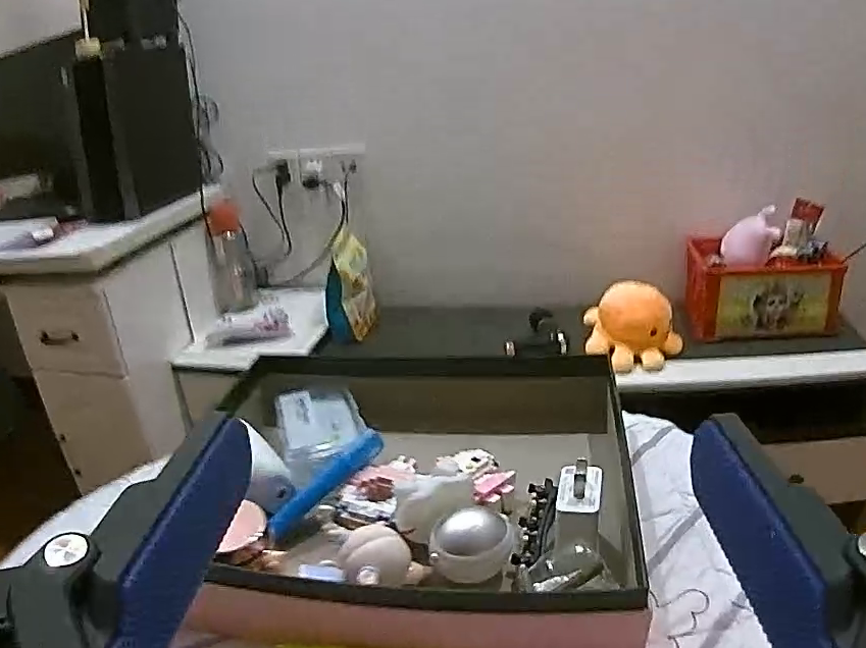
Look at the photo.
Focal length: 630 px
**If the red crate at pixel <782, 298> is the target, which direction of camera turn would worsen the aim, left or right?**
left

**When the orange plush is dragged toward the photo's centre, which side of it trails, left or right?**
right

